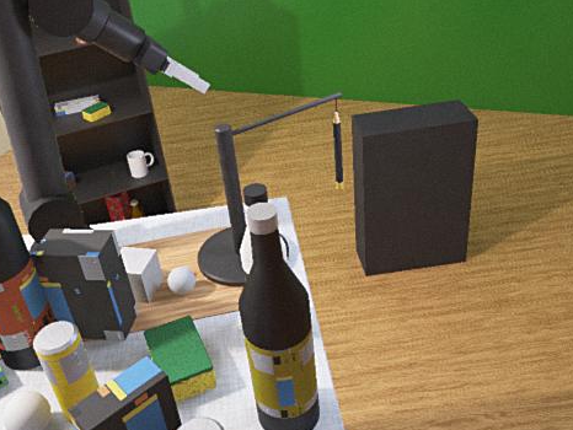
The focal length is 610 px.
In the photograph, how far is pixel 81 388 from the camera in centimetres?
73.0

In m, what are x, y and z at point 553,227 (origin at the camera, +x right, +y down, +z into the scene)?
(1.065, 0.050, 2.505)

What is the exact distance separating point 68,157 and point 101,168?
14.9 cm

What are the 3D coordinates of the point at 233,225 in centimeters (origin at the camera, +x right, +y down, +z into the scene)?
(-8.5, 1.7, 95.8)

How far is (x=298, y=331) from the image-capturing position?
24.94 inches

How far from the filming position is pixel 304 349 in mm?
655

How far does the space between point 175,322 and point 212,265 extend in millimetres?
152

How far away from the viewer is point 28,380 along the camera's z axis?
827 mm

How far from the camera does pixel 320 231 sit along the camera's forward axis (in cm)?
261.7

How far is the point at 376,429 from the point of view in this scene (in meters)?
1.81

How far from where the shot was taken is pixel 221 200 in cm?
288.4

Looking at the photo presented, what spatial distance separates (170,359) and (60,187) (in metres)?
0.35

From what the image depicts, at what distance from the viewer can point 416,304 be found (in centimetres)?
221.5

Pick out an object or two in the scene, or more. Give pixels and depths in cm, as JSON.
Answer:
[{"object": "ball", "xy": [181, 280], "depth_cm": 91.6}]
